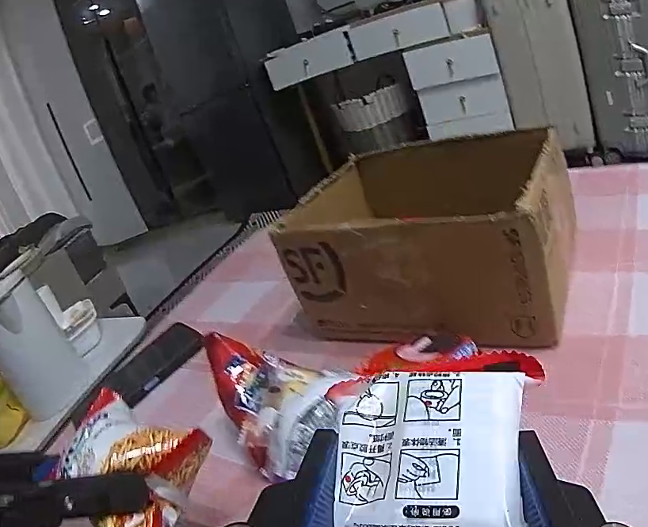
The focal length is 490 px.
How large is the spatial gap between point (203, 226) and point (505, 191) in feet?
11.01

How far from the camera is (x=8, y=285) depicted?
77.4 cm

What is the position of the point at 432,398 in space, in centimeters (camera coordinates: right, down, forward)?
(2.7, 3.4, 11.8)

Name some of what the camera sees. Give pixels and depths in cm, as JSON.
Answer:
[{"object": "open cardboard box", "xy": [434, 262], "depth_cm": 34.1}]

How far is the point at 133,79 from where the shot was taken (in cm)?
315.8

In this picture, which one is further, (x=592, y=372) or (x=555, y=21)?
(x=555, y=21)

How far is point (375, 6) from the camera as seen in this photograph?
2432mm

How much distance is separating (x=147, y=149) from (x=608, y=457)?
3763 mm

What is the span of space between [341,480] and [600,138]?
226.2 centimetres

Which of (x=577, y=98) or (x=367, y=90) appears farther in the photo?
(x=367, y=90)

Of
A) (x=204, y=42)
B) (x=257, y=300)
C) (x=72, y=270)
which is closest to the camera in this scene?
(x=257, y=300)

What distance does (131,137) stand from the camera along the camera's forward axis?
11.273 ft

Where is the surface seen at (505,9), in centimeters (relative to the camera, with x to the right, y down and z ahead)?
(73.8, -116.1, 185.2)

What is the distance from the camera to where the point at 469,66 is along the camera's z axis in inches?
82.50

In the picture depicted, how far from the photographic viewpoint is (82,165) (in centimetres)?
378.3

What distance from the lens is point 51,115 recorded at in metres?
3.62

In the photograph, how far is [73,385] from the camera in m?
0.86

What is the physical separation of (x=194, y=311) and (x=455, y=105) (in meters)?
1.97
